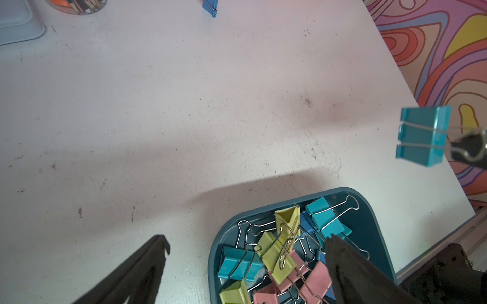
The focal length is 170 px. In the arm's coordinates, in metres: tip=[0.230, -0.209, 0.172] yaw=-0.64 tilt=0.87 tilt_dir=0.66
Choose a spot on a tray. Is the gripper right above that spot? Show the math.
Tray: at (359, 220)
Where the gripper would land: (209, 228)
Gap right in the image ≈ 0.224 m
Gap up in the image ≈ 0.009 m
Image right, in the arm's axes = (cos(yaw), sin(yaw)) = (cos(-0.64), sin(-0.64)) = (0.802, -0.597)
Image up, in the arm's axes = (-sin(yaw), cos(yaw)) = (0.597, 0.802)
Move = gap right · image right + gap up · image up = 0.224 · (0.802, -0.597) + 0.009 · (0.597, 0.802) = (0.185, -0.127) m
Goal = tip + move = (0.230, -0.209) + (0.185, -0.127) = (0.415, -0.336) m
Length of the move = √(0.185² + (-0.127)²) = 0.224 m
Lined up (within 0.02 m)? 0.224 ≥ 0.02, so no
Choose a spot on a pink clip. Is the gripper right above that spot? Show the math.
Pink clip: at (317, 285)
Where the gripper would land: (209, 228)
Gap right in the image ≈ 0.142 m
Gap up in the image ≈ -0.067 m
Image right, in the arm's axes = (cos(yaw), sin(yaw)) = (cos(-0.64), sin(-0.64)) = (0.802, -0.597)
Image up, in the arm's axes = (-sin(yaw), cos(yaw)) = (0.597, 0.802)
Move = gap right · image right + gap up · image up = 0.142 · (0.802, -0.597) + (-0.067) · (0.597, 0.802) = (0.074, -0.139) m
Goal = tip + move = (0.230, -0.209) + (0.074, -0.139) = (0.304, -0.348) m
Length of the move = √(0.074² + (-0.139)²) = 0.157 m
Lined up (within 0.02 m)? 0.157 ≥ 0.02, so no
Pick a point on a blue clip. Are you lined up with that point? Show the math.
Blue clip: at (423, 129)
Where the gripper would land: (209, 228)
Gap right in the image ≈ 0.181 m
Gap up in the image ≈ 0.089 m
Image right, in the arm's axes = (cos(yaw), sin(yaw)) = (cos(-0.64), sin(-0.64)) = (0.802, -0.597)
Image up, in the arm's axes = (-sin(yaw), cos(yaw)) = (0.597, 0.802)
Move = gap right · image right + gap up · image up = 0.181 · (0.802, -0.597) + 0.089 · (0.597, 0.802) = (0.198, -0.037) m
Goal = tip + move = (0.230, -0.209) + (0.198, -0.037) = (0.428, -0.246) m
Length of the move = √(0.198² + (-0.037)²) = 0.201 m
Lined up (within 0.02 m)? 0.201 ≥ 0.02, so no
